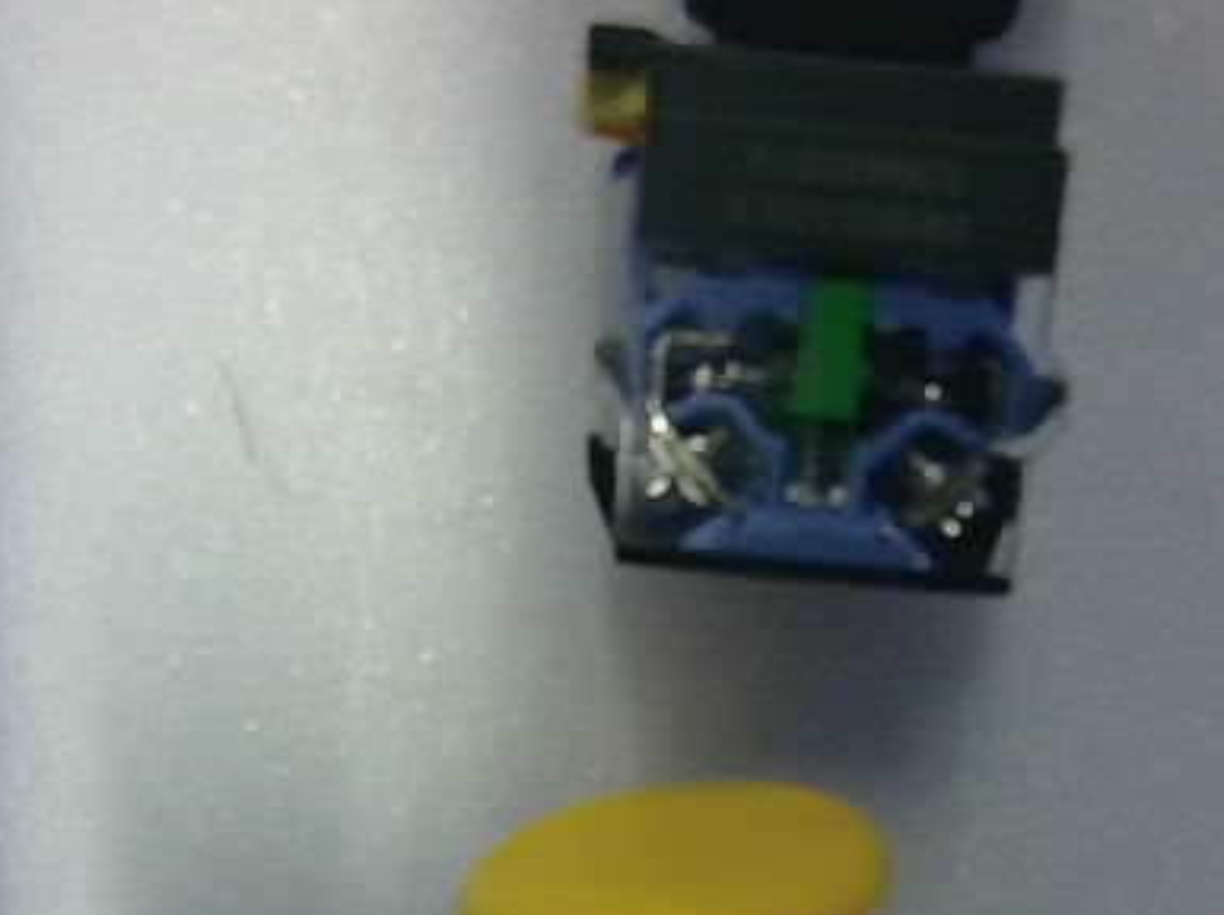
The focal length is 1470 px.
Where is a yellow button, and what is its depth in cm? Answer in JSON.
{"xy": [691, 884], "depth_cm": 12.3}
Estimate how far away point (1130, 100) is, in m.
0.140
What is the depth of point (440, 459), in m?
0.145
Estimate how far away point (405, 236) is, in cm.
14.2
